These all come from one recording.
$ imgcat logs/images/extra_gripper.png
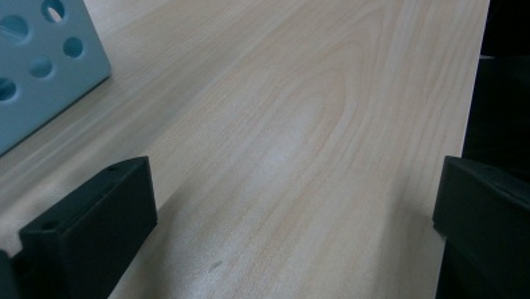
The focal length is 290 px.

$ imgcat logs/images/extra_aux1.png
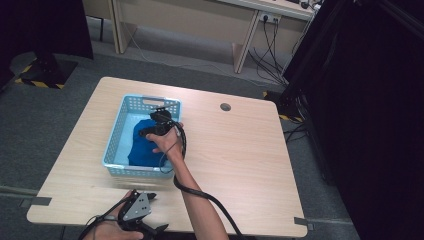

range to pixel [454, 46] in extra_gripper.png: 16.2 centimetres
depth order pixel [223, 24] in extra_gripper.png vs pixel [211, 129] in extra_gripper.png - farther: Pixel [223, 24] in extra_gripper.png
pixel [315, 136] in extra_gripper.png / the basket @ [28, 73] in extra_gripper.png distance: 11.3 centimetres
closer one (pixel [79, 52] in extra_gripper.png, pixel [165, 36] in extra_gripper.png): Pixel [79, 52] in extra_gripper.png
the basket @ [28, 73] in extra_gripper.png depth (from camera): 11.1 centimetres
